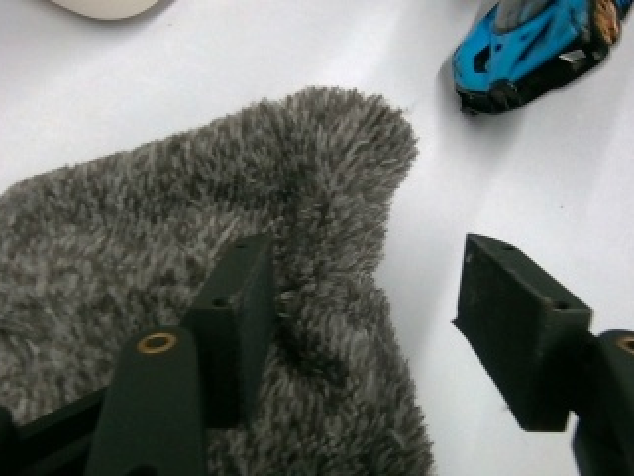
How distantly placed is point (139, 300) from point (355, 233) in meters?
0.061

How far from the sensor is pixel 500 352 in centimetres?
8.4

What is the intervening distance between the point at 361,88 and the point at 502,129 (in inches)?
2.95

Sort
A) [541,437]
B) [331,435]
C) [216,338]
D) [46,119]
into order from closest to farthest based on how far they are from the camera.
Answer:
[216,338]
[331,435]
[541,437]
[46,119]

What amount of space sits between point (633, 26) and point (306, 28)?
190 mm

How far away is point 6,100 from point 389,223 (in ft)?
0.642

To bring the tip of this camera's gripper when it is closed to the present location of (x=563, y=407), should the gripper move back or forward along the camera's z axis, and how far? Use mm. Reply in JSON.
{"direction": "back", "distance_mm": 39}

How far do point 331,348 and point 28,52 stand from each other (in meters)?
0.229

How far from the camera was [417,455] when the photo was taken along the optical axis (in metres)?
0.105

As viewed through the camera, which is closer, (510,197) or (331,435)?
(331,435)

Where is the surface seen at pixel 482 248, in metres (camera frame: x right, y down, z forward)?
(0.037, 0.002, 0.095)

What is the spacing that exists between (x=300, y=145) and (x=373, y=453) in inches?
3.36

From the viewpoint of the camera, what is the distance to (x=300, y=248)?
115 millimetres

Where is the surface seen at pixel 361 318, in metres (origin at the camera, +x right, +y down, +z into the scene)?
(0.012, 0.021, 0.111)

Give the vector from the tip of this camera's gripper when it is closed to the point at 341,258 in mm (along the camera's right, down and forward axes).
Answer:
(-8, -1, 2)

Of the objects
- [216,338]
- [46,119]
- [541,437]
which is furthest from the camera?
[46,119]

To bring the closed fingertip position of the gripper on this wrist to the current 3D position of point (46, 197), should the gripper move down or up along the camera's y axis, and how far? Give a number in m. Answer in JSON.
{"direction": "up", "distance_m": 0.019}

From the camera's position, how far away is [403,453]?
103 millimetres

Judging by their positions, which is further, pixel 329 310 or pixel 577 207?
pixel 577 207

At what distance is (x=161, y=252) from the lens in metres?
0.124

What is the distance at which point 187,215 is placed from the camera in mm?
130

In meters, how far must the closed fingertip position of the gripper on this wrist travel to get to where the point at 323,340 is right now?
0.023

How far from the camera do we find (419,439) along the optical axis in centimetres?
10.7

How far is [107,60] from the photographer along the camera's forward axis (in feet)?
0.732

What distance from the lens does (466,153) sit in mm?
208

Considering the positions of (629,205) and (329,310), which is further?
(629,205)

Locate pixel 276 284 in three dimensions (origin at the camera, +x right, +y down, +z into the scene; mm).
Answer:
(-10, 11, 105)
